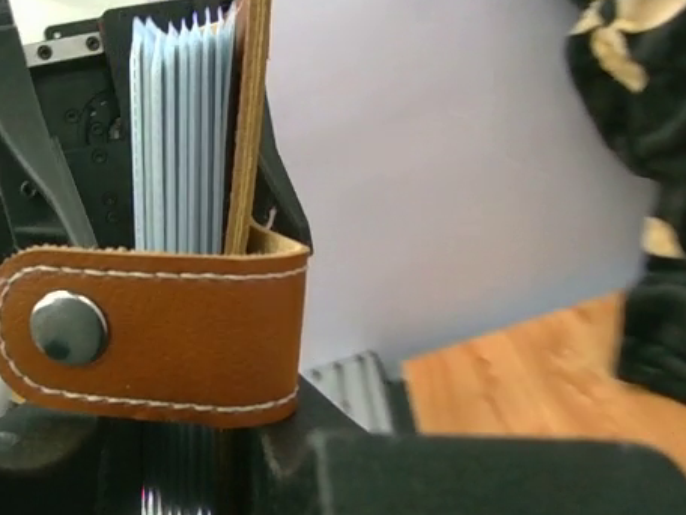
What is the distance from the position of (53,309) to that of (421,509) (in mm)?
56

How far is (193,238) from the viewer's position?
97 mm

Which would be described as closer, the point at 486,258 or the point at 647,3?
the point at 647,3

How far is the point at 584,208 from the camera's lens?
761 mm

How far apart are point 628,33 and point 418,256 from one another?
31.5 cm

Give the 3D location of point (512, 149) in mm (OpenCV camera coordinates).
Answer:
(173, -113, 718)

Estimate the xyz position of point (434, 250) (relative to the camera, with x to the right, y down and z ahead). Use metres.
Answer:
(0.099, -0.008, 0.771)

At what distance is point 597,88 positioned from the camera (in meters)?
0.596

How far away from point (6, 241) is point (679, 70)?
0.500m

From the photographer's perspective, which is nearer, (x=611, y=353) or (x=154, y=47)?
(x=154, y=47)

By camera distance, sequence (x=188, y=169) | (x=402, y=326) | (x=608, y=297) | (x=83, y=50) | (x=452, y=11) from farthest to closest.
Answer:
(x=402, y=326) → (x=608, y=297) → (x=452, y=11) → (x=83, y=50) → (x=188, y=169)

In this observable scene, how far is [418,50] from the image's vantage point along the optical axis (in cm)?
65.5

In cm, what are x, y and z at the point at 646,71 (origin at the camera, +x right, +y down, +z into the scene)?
(23.7, -14.9, 56.1)

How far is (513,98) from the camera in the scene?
2.262 feet

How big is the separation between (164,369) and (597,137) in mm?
713

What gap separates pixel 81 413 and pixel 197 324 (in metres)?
0.020

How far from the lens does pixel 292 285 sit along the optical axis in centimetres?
8.0

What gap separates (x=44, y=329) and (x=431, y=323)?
0.763 meters

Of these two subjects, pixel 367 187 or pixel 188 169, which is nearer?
pixel 188 169

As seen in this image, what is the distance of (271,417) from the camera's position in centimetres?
8.3

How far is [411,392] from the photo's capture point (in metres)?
0.748

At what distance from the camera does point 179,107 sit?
91 millimetres

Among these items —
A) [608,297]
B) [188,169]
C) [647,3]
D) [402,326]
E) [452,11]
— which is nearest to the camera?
[188,169]
